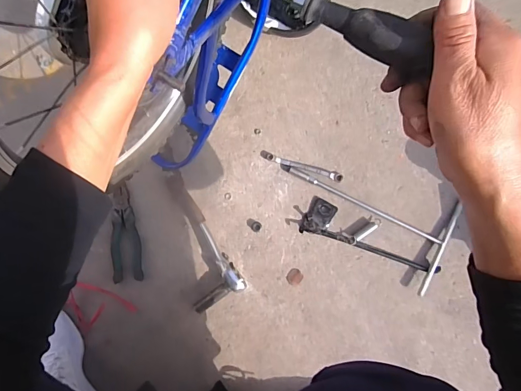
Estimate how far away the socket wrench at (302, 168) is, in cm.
65.5
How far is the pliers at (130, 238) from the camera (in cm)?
66.7
